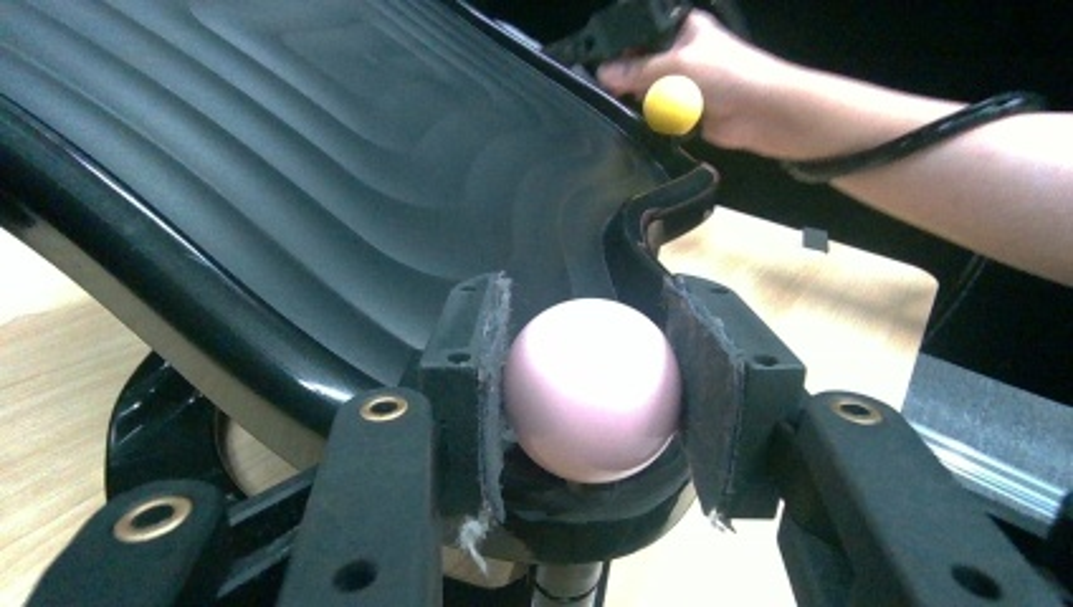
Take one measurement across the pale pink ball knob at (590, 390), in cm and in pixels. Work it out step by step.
Actual span ~ 2.8 cm
Edges: (504, 390), (679, 390)
Apparent span = 679 - 504 = 175 px
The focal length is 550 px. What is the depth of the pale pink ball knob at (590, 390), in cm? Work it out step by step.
Distance = focal length * actual span / apparent span = 550 * 2.8 / 175 = 8.8 cm
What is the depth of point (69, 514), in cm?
21.2
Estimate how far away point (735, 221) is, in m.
0.520
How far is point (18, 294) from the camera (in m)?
0.334
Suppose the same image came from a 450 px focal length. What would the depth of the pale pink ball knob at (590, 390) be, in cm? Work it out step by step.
Distance = focal length * actual span / apparent span = 450 * 2.8 / 175 = 7.2 cm
